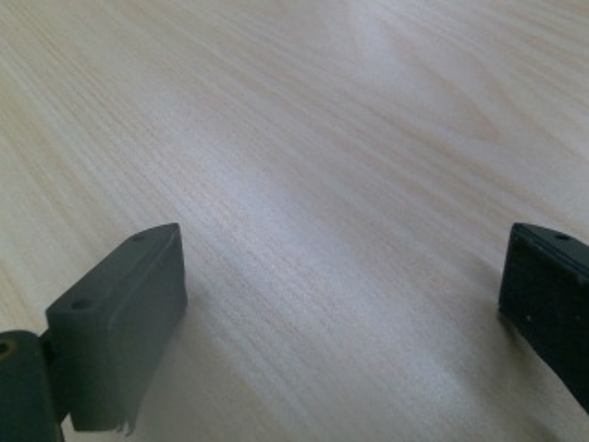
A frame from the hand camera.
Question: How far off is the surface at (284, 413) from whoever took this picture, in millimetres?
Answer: Approximately 90 mm

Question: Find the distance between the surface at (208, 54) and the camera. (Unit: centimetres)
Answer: Approximately 14.8 cm

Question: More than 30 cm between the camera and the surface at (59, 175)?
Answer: No

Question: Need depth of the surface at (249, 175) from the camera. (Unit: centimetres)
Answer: Approximately 12.1 cm

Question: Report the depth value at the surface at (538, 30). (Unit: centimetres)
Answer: Approximately 14.7 cm

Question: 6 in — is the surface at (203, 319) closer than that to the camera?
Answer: Yes

